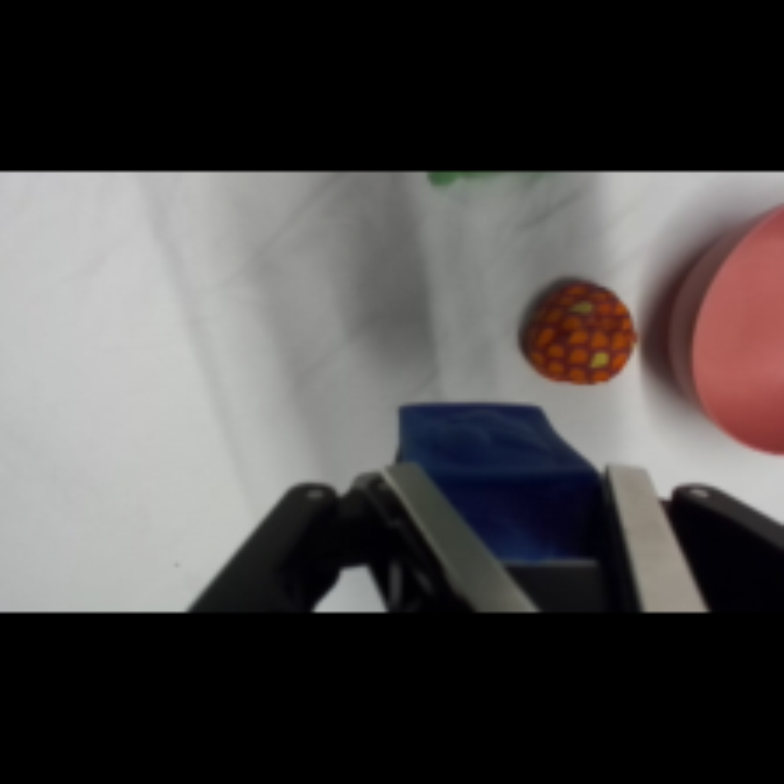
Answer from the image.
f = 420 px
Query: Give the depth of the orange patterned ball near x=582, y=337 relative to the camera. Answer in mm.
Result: 277 mm.
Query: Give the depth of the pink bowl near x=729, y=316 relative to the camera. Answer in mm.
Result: 325 mm.
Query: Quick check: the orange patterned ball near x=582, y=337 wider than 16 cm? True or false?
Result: False.
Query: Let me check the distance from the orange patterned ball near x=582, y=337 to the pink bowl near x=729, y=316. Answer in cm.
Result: 14.4 cm.
